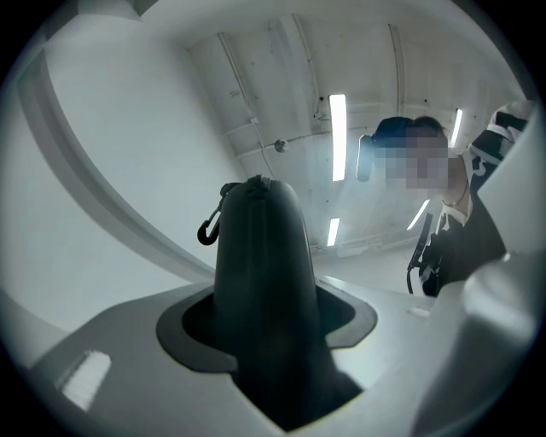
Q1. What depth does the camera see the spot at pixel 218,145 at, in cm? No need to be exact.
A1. Roughly 138 cm from the viewpoint.

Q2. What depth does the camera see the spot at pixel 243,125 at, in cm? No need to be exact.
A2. Roughly 153 cm from the viewpoint.

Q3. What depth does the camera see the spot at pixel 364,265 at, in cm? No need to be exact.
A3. Roughly 319 cm from the viewpoint.

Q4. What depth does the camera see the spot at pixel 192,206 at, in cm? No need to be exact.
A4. Roughly 90 cm from the viewpoint.

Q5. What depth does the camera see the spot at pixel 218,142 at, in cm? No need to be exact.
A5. Roughly 138 cm from the viewpoint.

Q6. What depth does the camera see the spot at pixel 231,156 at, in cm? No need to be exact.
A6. Roughly 169 cm from the viewpoint.

